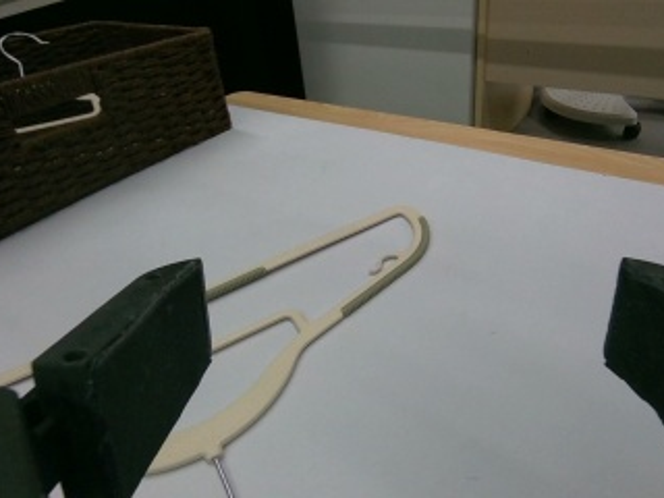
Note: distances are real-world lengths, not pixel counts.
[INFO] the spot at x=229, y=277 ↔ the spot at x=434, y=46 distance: 136 centimetres
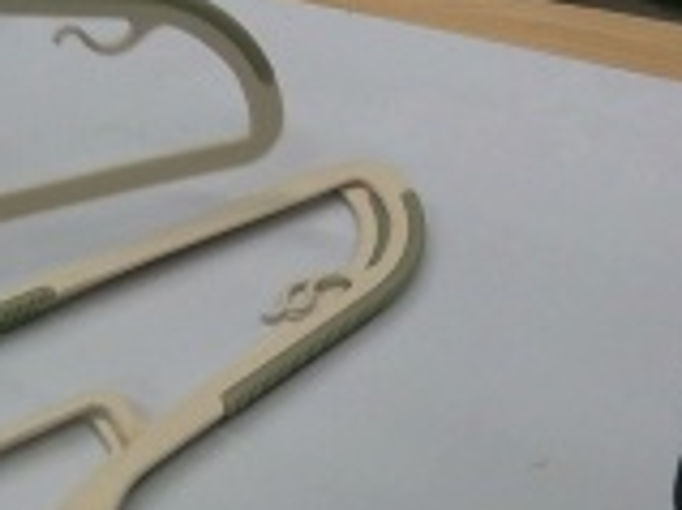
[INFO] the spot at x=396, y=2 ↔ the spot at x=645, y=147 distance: 20 centimetres
